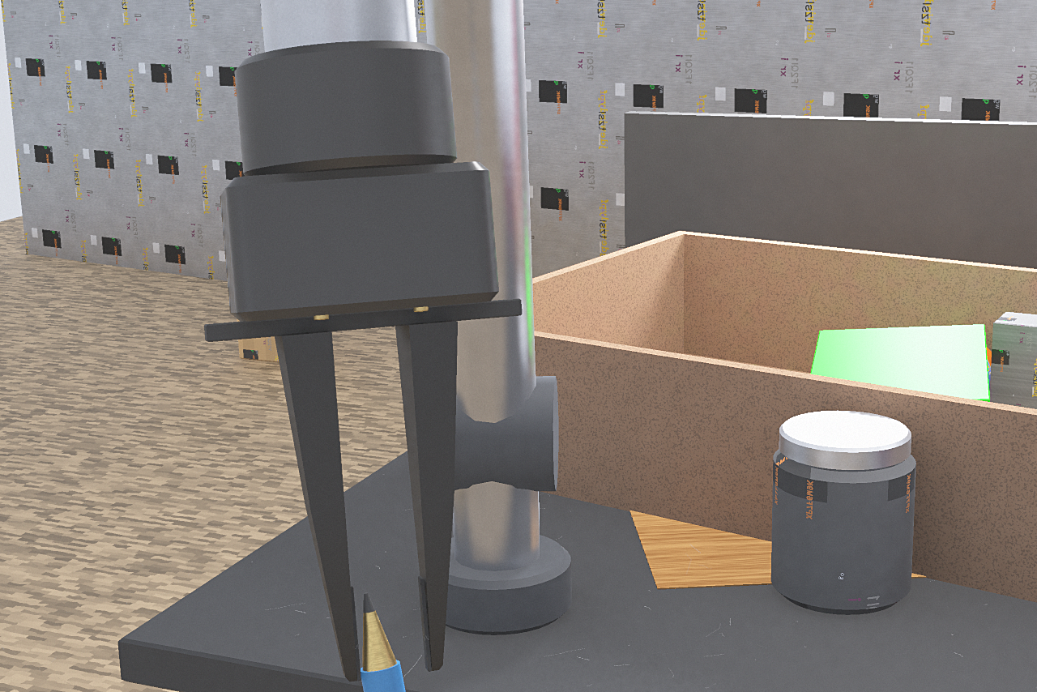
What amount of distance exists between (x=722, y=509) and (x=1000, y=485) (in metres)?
0.201

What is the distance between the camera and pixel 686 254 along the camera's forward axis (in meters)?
1.572

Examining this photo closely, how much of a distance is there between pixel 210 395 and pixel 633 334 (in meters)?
2.863

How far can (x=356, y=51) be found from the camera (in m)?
0.541

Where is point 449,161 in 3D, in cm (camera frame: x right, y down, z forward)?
(-2.4, -6.4, 57.1)

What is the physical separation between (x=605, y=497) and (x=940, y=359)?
28.0cm

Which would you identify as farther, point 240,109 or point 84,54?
point 84,54

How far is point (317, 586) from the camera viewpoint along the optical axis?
1.072 meters

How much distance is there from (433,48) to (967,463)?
23.05 inches

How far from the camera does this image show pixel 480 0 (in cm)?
86.1

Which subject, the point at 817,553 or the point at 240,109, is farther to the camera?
the point at 817,553

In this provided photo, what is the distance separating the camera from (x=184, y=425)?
399.0 centimetres

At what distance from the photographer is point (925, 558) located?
1060 millimetres

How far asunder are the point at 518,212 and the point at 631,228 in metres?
0.897

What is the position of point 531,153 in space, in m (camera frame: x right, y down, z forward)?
(0.036, -0.555, 4.772)

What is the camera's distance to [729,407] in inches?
44.20

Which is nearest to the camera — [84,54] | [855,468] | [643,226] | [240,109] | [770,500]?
[240,109]

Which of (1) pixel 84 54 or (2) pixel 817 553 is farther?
(1) pixel 84 54

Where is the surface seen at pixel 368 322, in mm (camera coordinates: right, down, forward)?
(-52, -8, 570)

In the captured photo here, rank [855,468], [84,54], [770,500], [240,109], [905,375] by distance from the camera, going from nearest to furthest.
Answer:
[240,109]
[855,468]
[770,500]
[905,375]
[84,54]

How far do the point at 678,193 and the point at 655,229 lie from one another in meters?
0.049

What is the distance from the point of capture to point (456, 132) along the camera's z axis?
895mm

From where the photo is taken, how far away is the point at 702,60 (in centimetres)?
440.7
